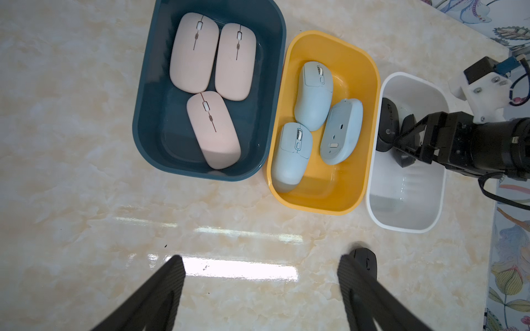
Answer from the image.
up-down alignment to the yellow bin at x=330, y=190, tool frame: Down: 10.7 cm.
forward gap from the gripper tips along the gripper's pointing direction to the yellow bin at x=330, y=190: 21.8 cm.
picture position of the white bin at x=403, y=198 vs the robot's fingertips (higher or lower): Higher.
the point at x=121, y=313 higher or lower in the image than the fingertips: Lower.
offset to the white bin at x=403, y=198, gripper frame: Right: 28.9 cm / down: 14.6 cm / forward: 24.6 cm.
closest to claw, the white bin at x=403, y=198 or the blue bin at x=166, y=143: The blue bin.
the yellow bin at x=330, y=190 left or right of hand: Right.
